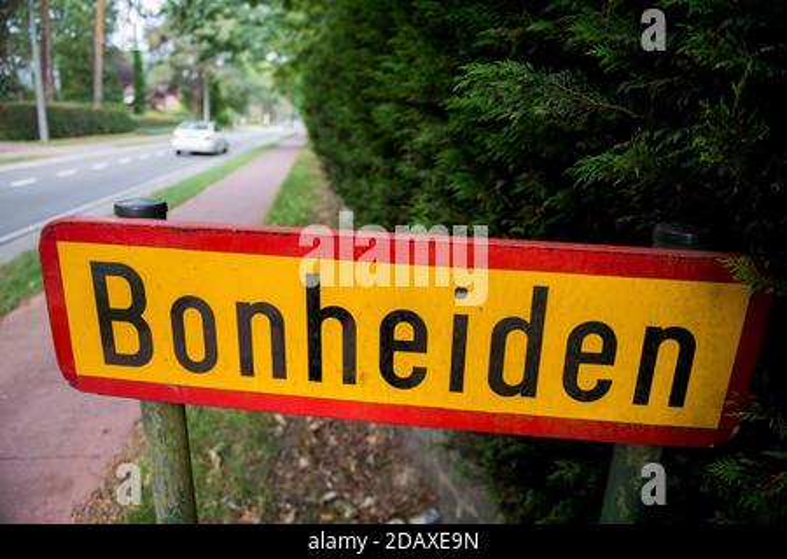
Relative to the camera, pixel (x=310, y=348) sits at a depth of 962 mm.
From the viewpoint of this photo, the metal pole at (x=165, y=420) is 1046 mm away.
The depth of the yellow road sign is 948 mm.
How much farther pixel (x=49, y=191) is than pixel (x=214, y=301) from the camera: 199 mm.
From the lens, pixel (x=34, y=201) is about 1124 mm away.
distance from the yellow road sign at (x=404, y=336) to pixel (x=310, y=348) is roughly 142 mm
